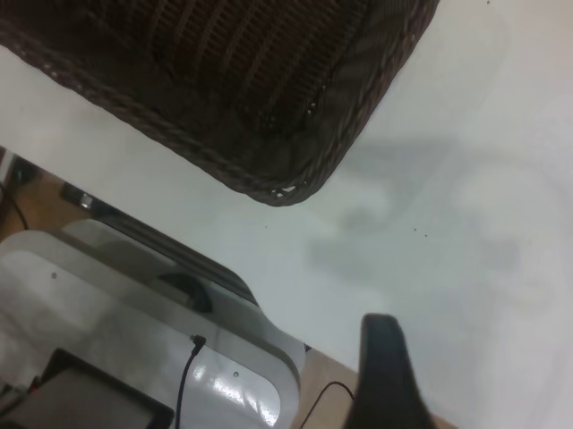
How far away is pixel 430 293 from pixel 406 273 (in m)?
0.024

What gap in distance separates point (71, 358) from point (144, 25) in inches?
22.38

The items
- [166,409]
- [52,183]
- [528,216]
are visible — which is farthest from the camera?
[52,183]

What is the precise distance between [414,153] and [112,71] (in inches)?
9.13

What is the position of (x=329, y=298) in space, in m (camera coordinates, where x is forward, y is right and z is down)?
(0.449, 0.039, 0.065)

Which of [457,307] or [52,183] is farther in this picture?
[52,183]

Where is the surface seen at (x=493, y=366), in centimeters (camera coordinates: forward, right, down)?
(44.1, 17.0, 11.9)

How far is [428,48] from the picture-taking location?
42.2 centimetres

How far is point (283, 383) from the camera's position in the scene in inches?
33.61

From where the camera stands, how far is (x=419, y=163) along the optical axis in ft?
1.414

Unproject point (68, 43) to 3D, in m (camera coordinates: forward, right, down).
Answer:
(0.361, -0.140, -0.116)

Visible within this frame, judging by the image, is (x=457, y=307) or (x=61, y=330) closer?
(x=457, y=307)

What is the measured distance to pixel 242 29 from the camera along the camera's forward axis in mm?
420

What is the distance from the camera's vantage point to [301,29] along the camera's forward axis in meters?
0.416

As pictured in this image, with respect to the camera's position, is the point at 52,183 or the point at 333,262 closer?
the point at 333,262

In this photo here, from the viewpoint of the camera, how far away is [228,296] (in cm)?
101.5

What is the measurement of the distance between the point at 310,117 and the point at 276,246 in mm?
110

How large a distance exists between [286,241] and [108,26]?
217mm

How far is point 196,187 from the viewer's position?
45.0 centimetres

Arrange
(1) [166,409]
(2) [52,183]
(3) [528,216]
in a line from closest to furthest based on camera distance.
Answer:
(3) [528,216] < (1) [166,409] < (2) [52,183]

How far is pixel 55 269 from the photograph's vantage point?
80.8 centimetres

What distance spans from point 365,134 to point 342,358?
0.186 metres

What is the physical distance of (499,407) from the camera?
1.457 ft
